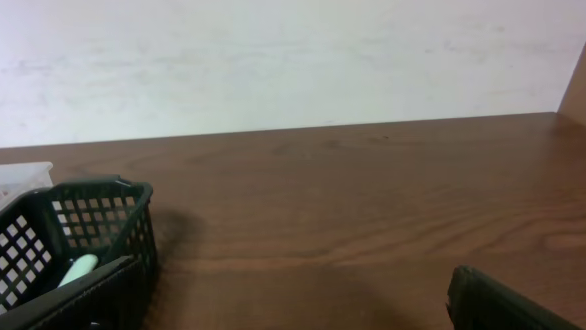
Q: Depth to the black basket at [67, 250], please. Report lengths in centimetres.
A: ~33.4cm
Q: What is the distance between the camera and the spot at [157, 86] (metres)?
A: ~0.566m
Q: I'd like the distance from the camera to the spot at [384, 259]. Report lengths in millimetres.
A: ~328mm
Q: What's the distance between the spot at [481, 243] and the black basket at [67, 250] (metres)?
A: ~0.434m
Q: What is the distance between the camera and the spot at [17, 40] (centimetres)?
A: ~52.3cm
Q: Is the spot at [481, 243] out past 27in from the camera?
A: No
